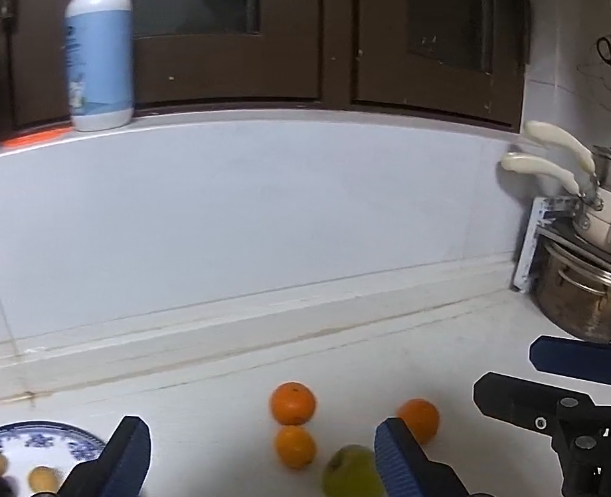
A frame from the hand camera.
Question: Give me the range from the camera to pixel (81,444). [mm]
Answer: Close to 277 millimetres.

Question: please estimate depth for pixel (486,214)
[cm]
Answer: About 56.5 centimetres.

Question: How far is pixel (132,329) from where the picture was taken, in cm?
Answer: 38.2 centimetres, roughly.

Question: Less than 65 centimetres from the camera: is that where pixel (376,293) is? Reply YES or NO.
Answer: YES.

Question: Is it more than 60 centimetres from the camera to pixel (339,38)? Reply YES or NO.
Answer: NO.

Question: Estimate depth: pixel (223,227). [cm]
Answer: 39.3 centimetres, roughly.

